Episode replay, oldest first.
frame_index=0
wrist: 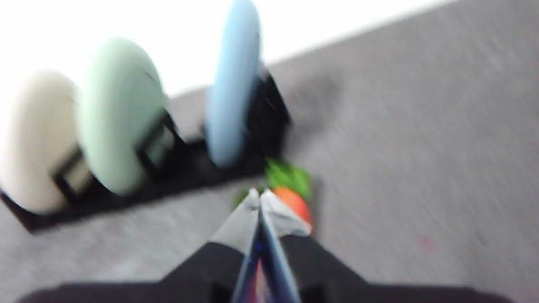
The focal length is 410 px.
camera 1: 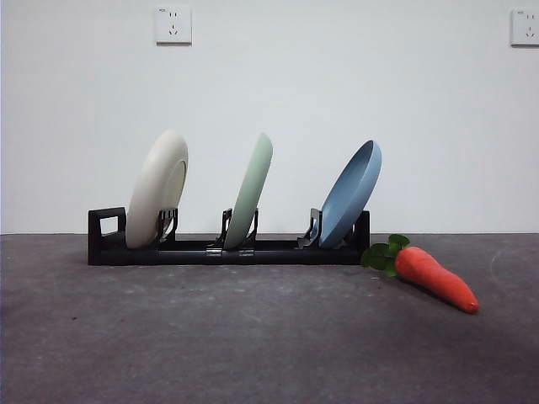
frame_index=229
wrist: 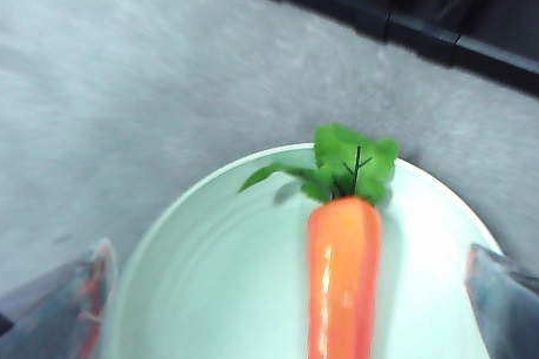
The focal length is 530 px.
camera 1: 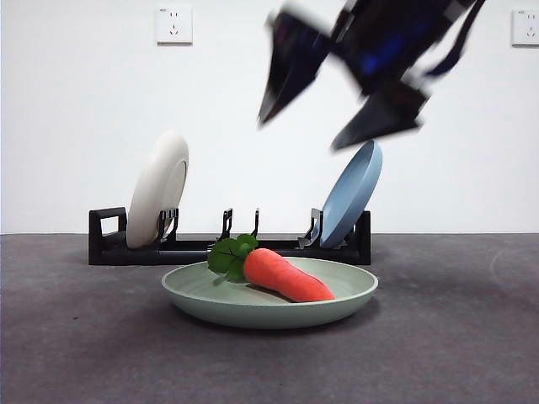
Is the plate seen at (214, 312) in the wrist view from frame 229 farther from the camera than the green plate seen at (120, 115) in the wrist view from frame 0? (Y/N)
N
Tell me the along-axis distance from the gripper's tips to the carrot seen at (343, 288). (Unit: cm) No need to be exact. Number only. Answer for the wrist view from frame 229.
9
